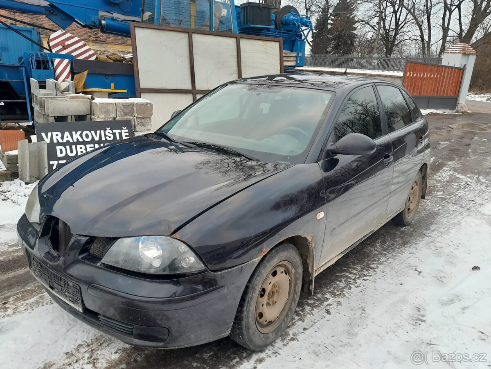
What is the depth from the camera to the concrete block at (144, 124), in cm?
613.3
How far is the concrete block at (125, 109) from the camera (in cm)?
587.9
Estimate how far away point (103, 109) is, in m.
5.770
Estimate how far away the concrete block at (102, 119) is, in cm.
582.8
